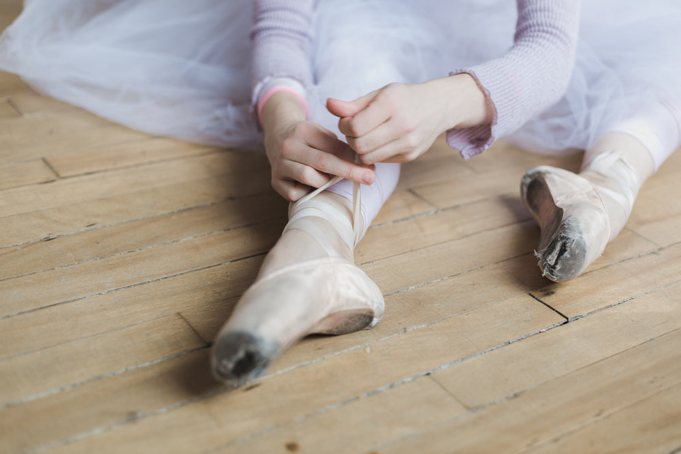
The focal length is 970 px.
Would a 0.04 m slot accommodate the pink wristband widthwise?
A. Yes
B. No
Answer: B.
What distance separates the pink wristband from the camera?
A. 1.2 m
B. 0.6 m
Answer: A.
